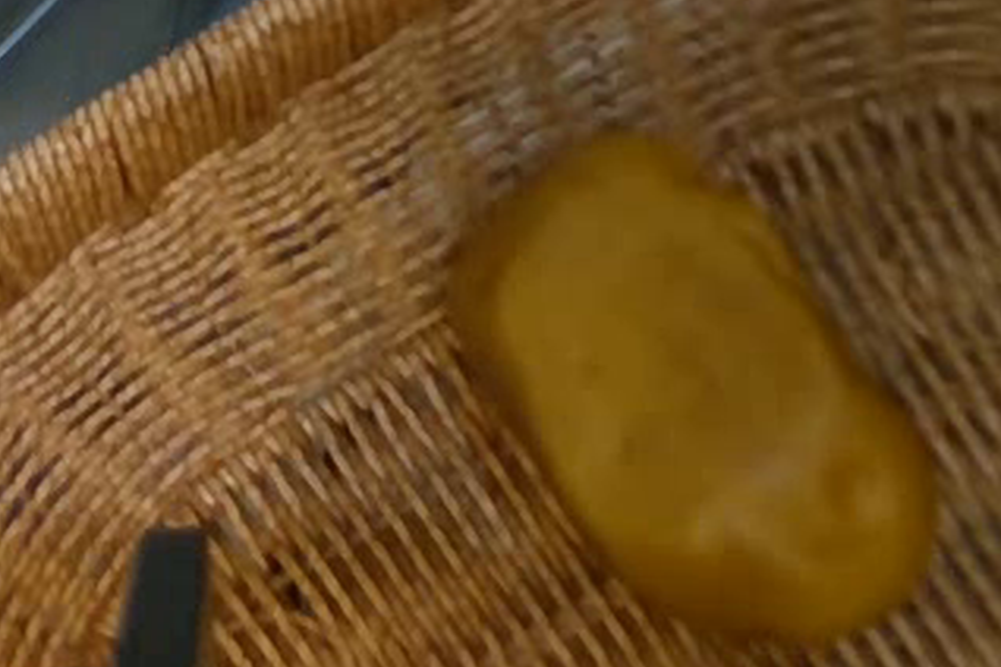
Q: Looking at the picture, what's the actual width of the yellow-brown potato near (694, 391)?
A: It measures about 5.3 centimetres.
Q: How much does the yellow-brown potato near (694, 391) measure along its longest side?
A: Probably 9.2 centimetres.
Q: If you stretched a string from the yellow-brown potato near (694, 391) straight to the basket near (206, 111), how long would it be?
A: Roughly 9.3 centimetres in a straight line.
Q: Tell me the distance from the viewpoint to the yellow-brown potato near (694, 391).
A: Looks like 31.2 centimetres.
